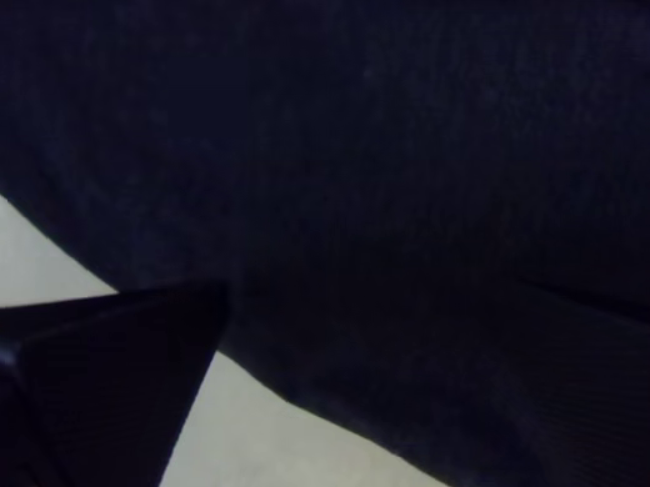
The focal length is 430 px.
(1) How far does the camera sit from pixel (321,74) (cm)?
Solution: 11.7 centimeters
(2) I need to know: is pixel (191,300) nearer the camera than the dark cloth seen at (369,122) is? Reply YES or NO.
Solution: YES
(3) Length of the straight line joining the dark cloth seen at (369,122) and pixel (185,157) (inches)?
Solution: 2.7 inches
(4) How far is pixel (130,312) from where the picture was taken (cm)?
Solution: 7.0 centimeters
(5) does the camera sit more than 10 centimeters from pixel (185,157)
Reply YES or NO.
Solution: YES
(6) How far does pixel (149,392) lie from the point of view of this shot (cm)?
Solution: 7.6 centimeters
